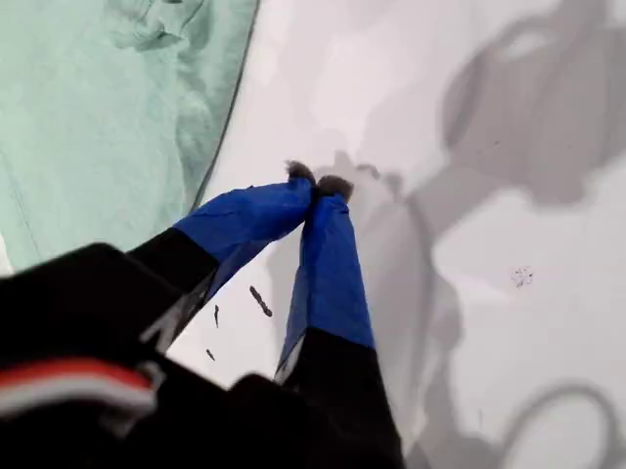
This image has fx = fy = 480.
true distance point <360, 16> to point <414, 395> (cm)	14.3
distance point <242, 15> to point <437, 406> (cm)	17.6
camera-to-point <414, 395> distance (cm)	18.6
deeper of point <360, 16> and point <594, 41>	point <360, 16>
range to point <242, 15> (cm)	20.3
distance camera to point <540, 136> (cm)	14.8
